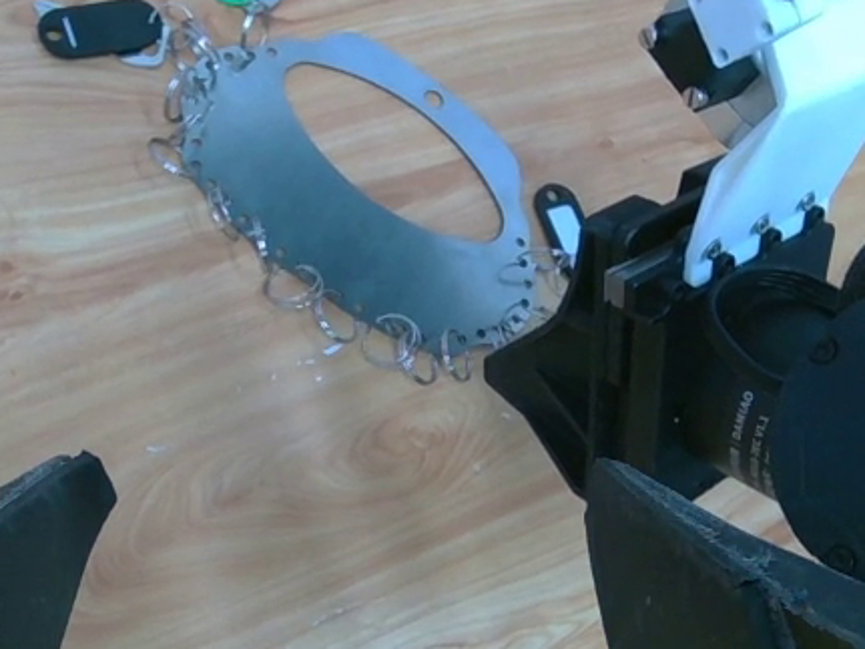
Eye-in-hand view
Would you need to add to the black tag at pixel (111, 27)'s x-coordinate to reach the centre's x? yes
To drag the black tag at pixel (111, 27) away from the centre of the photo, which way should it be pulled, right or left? left
